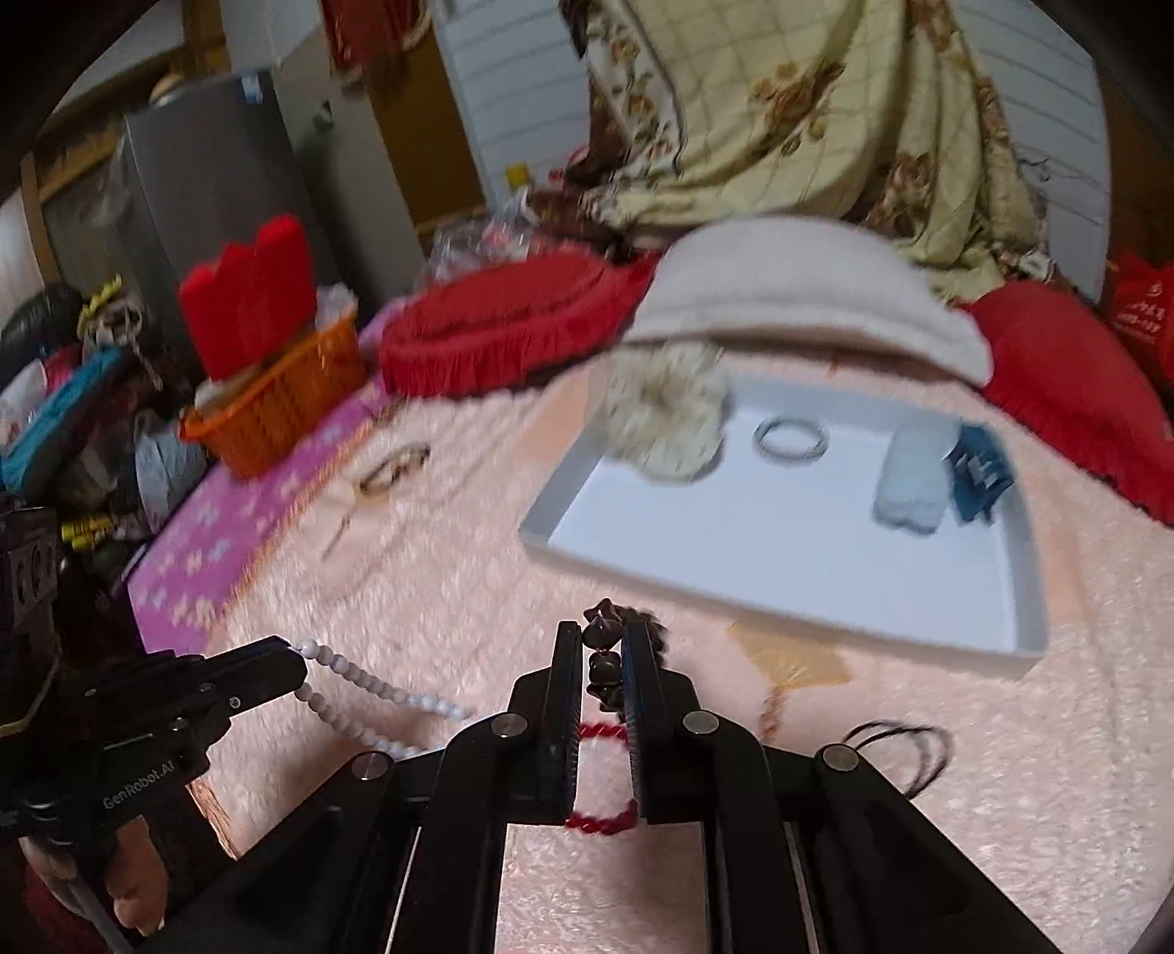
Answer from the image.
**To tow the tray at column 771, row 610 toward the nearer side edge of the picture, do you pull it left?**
no

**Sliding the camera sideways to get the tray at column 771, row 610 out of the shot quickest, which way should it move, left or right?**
left

